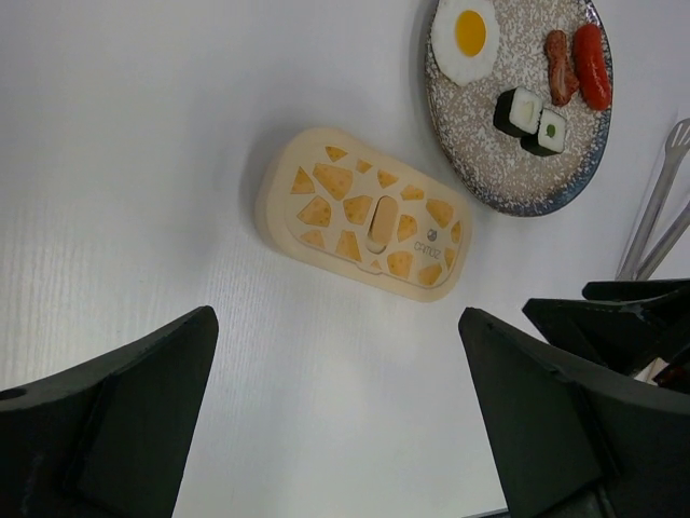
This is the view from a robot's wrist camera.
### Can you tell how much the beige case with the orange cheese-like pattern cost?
No, its price can't be told from the photo.

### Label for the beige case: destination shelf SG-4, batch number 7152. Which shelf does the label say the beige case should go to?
Shelf SG-4

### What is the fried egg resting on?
The fried egg is on the speckled plate, near the two sushi-like pieces.

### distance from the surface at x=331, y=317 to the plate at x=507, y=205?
22.0 centimetres

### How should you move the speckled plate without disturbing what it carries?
Keep it level and move it slowly so that nothing slides off.

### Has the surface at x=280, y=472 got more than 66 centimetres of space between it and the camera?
no

